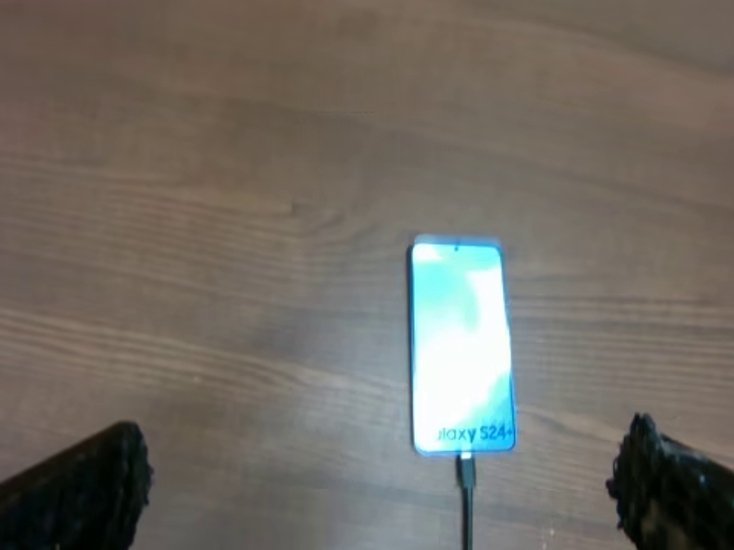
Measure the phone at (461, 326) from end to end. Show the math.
True size ~ 16.1 cm
Opposite edges: (460, 238), (464, 452)
Apparent size = sqrt((464 - 460)**2 + (452 - 238)**2) = 214 px
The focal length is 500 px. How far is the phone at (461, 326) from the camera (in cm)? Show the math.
Depth = focal length * true size / apparent size = 500 * 16.1 / 214 = 37.6 cm
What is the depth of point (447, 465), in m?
0.355
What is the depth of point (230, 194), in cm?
38.6
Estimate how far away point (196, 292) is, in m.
0.361
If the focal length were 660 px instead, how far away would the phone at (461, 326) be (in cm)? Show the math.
Depth = focal length * true size / apparent size = 660 * 16.1 / 214 = 49.7 cm
